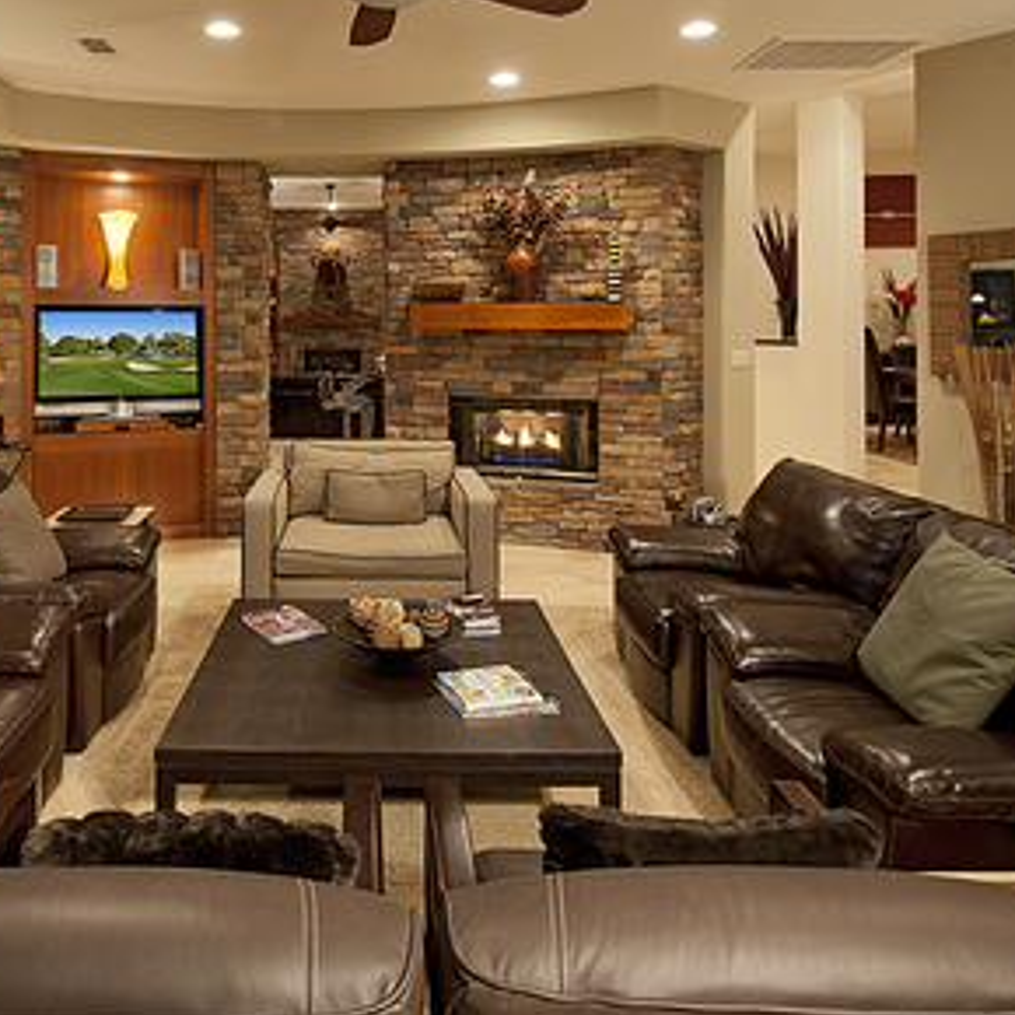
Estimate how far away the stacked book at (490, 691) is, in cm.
273.8
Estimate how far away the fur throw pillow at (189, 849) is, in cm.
116.5
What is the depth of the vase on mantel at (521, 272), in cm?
667.4
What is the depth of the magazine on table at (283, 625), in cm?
339.7
